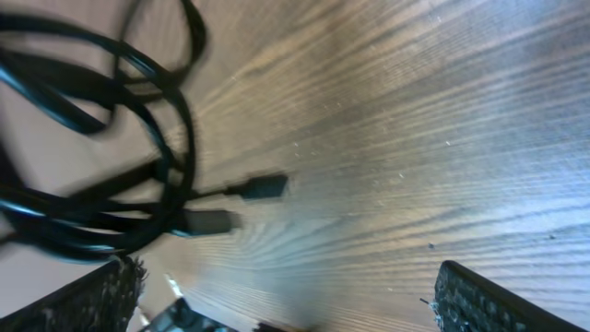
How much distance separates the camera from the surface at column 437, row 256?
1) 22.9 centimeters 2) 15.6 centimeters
1
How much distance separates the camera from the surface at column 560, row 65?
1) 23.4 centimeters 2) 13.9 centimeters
2
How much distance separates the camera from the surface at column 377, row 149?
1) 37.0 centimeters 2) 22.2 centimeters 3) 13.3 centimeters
2
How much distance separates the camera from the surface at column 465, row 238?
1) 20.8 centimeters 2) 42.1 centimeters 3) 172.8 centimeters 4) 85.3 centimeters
1
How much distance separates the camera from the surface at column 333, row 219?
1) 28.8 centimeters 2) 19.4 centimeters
1
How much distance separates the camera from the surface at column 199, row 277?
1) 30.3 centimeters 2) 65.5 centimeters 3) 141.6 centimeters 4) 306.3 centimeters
2
